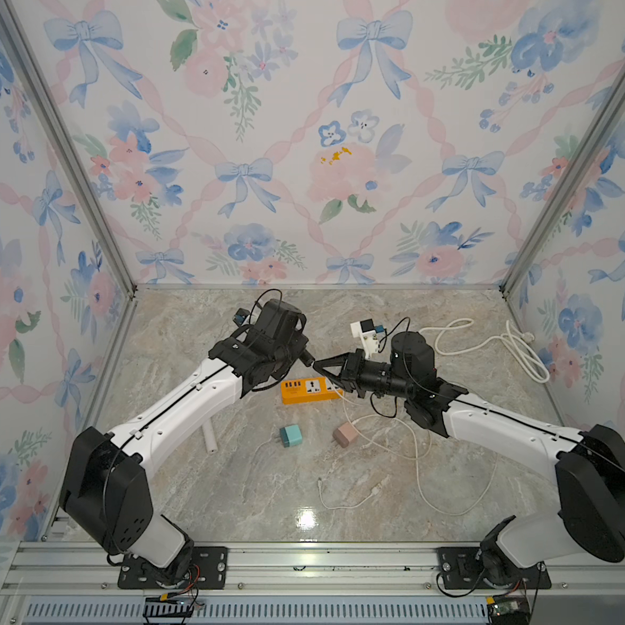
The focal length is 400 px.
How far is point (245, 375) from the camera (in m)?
0.57
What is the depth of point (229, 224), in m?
1.09
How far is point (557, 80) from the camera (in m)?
0.82
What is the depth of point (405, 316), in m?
1.17
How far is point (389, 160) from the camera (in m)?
0.96
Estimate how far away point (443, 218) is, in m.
1.08
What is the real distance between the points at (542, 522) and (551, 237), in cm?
81.2
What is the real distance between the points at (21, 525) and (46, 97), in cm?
87.2
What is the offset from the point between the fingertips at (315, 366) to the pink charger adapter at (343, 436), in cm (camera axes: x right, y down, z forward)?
7.1, 17.0, 11.5
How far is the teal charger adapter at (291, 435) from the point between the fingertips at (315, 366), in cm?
20.8
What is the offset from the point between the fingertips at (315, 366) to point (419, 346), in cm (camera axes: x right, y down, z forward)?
16.3, -4.6, -14.5
